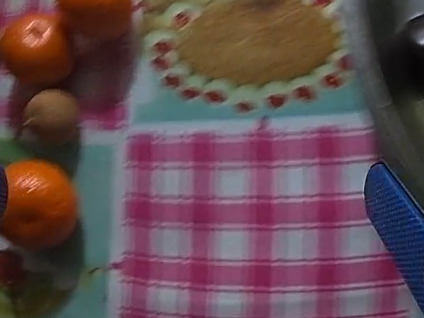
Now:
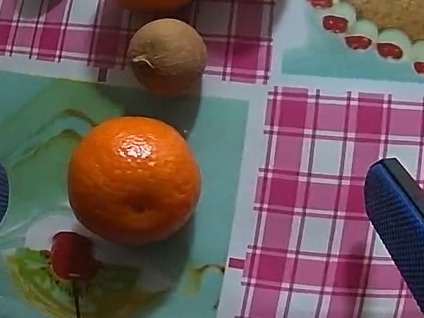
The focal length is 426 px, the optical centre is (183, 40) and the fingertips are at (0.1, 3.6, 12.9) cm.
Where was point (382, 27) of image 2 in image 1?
[211, 77]
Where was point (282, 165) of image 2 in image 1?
[140, 190]
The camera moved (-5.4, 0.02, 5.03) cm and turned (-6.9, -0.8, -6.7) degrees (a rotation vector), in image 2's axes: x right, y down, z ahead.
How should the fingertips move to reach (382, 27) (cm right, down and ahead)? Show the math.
Same point in image 1: (211, 77)
Lens distortion: too large to triangulate
Depth ≈ 13.2 cm
Right of the camera ≈ 6.7 cm
Down from the camera ≈ -0.4 cm
From the fingertips = (right, down, depth) − fingertips = (6.7, -0.4, 13.2) − (0.1, 3.6, 12.9) = (6.6, -4.0, 0.3) cm
Would the fingertips close on that exact spot? no
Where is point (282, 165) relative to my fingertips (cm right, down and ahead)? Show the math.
Same point in image 1: (140, 190)
Lens distortion: small
Without the rotation = (140, 190) rotated by (6.9, 0.8, 6.7) degrees = (134, 129)
Disparity in x = 134 − 282 = -148 px
Pixels from centre = 134 − 183 = -49 px
Depth = (focal length × move right − pixels from centre × move ahead) / disparity = (426 × (-5.4) − (-49) × 5.03) / (-148) = (-2300.4 − (-246.47)) / (-148) = -2053.93 / (-148) = 13.9 cm
Right of the camera ≈ 3.4 cm
Down from the camera ≈ 4.3 cm
From the fingertips = (right, down, depth) − fingertips = (3.4, 4.3, 13.9) − (0.1, 3.6, 12.9) = (3.3, 0.7, 1.0) cm
Would the fingertips close on that exact spot? maybe
